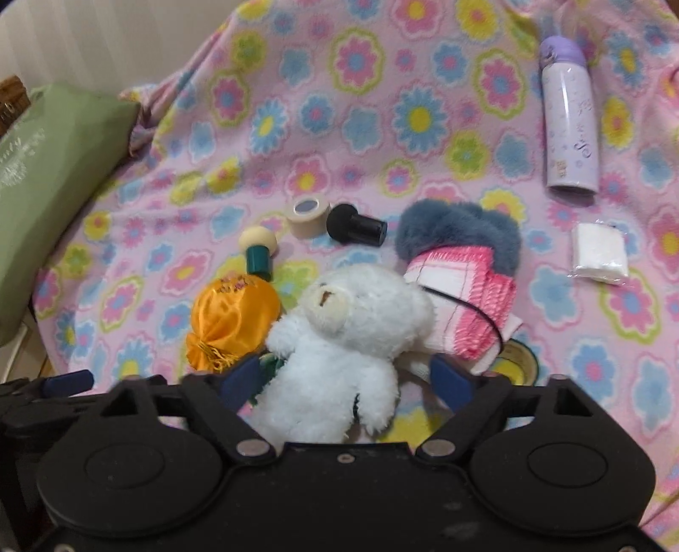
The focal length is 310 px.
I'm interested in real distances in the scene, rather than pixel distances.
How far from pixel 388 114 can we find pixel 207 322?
285mm

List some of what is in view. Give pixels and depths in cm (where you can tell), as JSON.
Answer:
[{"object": "white plush bear", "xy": [340, 340], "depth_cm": 14.1}, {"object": "flowered blanket", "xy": [361, 106], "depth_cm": 32.4}, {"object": "black-tipped applicator", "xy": [357, 227], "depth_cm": 29.1}, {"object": "green tape ring", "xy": [520, 361]}, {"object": "white packet", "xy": [599, 253], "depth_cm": 20.5}, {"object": "lavender bottle", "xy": [569, 115], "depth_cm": 24.0}]

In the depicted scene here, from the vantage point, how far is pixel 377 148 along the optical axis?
13.50 inches

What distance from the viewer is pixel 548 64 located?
24.4cm

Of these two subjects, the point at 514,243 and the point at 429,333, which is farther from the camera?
the point at 514,243

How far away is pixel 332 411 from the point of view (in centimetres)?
13.3

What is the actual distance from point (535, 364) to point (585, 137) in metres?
0.247

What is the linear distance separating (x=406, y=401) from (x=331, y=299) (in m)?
0.096

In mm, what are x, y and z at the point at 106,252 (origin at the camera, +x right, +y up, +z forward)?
(-346, 39, 353)

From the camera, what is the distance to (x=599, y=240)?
0.211 metres

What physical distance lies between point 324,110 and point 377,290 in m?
0.283

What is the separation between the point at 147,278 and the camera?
1.069 ft

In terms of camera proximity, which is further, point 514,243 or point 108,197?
point 108,197

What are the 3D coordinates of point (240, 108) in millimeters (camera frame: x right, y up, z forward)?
(-143, 228, 358)

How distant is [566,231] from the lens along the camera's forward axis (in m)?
0.257

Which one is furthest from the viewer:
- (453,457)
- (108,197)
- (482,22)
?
(108,197)

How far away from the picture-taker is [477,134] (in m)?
0.308

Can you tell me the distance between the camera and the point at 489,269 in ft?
0.581
